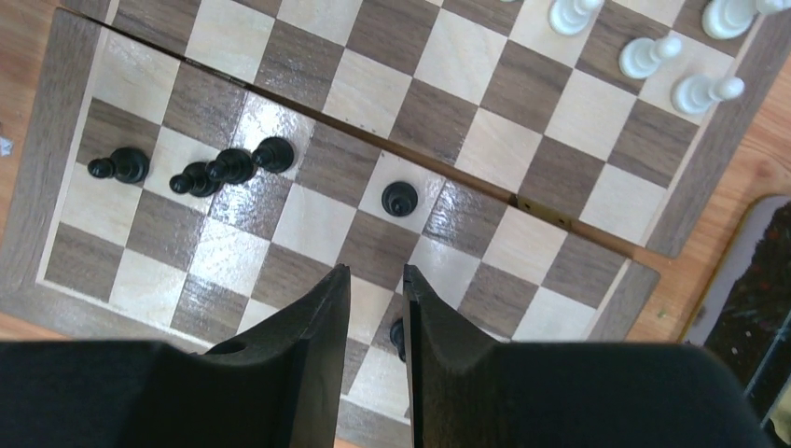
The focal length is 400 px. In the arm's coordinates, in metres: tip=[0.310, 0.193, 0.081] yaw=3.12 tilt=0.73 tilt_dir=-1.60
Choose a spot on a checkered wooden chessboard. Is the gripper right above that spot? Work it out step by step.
Checkered wooden chessboard: pixel (451, 75)
Going straight down, the gripper lands at: (378, 253)
Offset right in the picture ≈ 0.031 m
Offset up in the picture ≈ 0.077 m
Picture right, in the arm's axes = (cos(yaw), sin(yaw)) = (cos(3.12), sin(3.12)) = (-1.000, 0.022)
Picture up, in the arm's axes = (-sin(yaw), cos(yaw)) = (-0.022, -1.000)
Move = offset right × picture right + offset up × picture up = 0.031 × (-1.000, 0.022) + 0.077 × (-0.022, -1.000) = (-0.033, -0.076) m
Goal = tip + move = (0.310, 0.193) + (-0.033, -0.076) = (0.277, 0.117) m
Distance to move = √((-0.033)² + (-0.076)²) = 0.083 m
Lined up (within 0.02 m)? 0.083 ≥ 0.02, so no
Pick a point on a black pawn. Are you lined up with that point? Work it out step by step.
Black pawn: pixel (124, 167)
Going straight down, the gripper lands at: (378, 253)
Offset right in the picture ≈ -0.106 m
Offset up in the picture ≈ 0.039 m
Picture right, in the arm's axes = (cos(yaw), sin(yaw)) = (cos(3.12), sin(3.12)) = (-1.000, 0.022)
Picture up, in the arm's axes = (-sin(yaw), cos(yaw)) = (-0.022, -1.000)
Move = offset right × picture right + offset up × picture up = -0.106 × (-1.000, 0.022) + 0.039 × (-0.022, -1.000) = (0.105, -0.041) m
Goal = tip + move = (0.310, 0.193) + (0.105, -0.041) = (0.415, 0.152) m
Distance to move = √(0.105² + (-0.041)²) = 0.113 m
Lined up (within 0.02 m)? 0.113 ≥ 0.02, so no
